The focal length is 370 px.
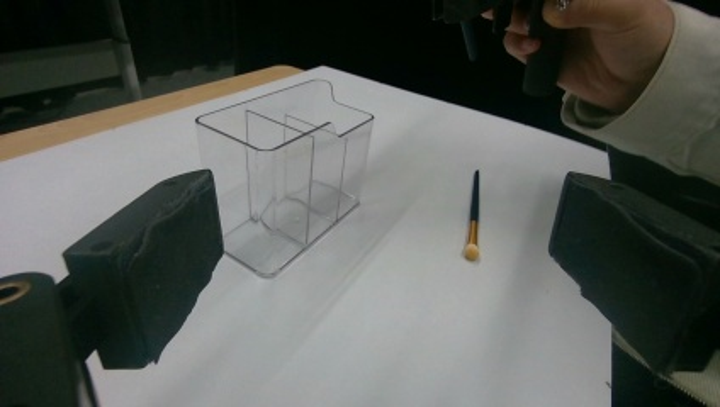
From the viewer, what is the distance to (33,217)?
280 mm

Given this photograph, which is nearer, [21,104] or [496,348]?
[496,348]

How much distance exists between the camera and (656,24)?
0.239 metres

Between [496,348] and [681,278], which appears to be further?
[496,348]

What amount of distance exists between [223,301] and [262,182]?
0.279 ft

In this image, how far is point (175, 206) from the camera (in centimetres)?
6.8

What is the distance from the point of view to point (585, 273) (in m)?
0.083

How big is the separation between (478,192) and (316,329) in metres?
0.232

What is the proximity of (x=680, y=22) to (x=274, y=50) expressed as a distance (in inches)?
51.01

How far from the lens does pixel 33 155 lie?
345mm

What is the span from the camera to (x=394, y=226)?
1.077 feet

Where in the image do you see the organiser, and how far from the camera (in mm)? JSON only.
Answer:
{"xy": [282, 170], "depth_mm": 218}

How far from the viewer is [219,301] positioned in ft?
0.786

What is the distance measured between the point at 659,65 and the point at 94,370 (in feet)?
1.315

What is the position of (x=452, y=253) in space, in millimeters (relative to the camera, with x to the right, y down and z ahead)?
(77, 42, 308)

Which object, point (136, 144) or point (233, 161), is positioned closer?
point (233, 161)

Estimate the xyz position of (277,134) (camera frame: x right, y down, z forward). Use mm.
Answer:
(-63, -53, 282)

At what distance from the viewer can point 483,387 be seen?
0.212 m
